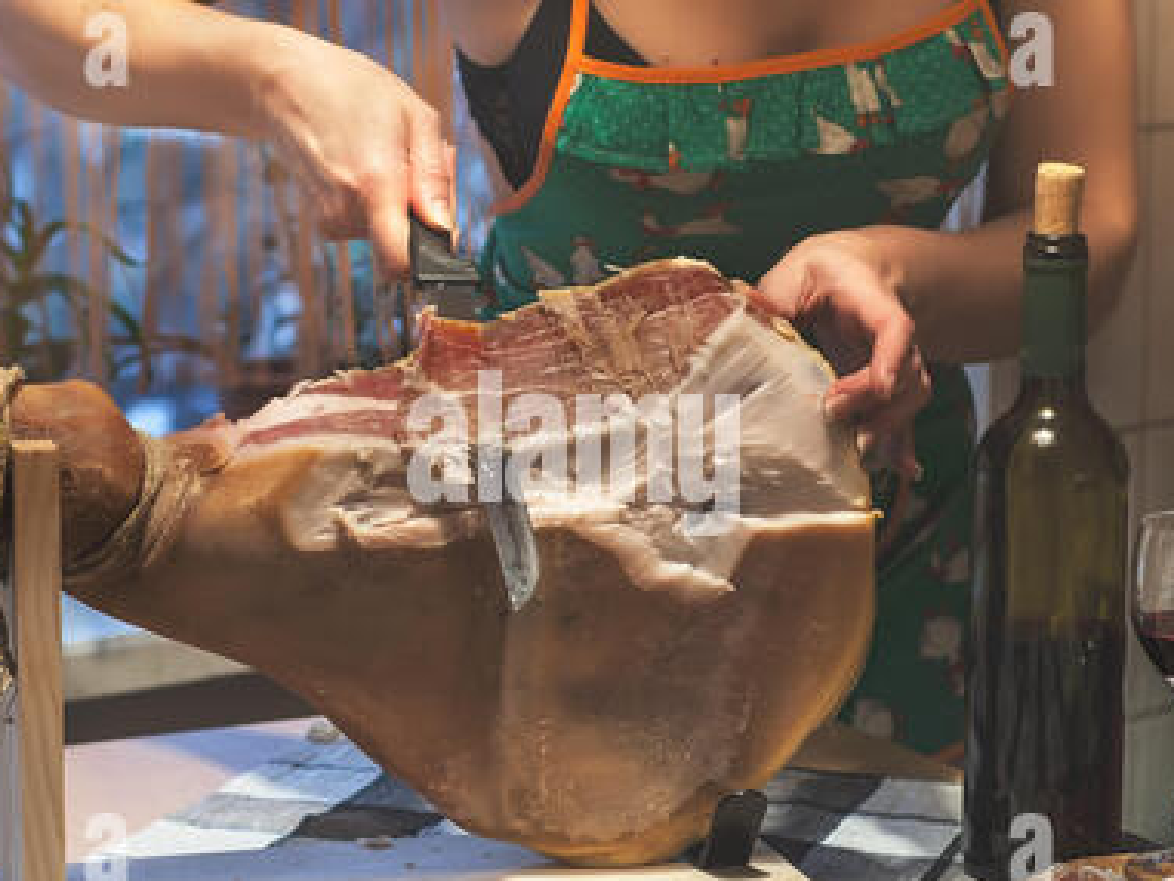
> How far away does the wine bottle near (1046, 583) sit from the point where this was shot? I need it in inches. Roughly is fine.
57 in
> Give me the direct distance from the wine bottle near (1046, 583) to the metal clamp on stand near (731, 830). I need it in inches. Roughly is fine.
7 in
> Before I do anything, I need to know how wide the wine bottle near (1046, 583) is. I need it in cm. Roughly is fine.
7 cm
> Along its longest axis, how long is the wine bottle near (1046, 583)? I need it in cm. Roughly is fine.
33 cm
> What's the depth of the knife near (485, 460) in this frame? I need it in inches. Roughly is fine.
55 in
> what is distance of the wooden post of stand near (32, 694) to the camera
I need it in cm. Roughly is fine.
134 cm
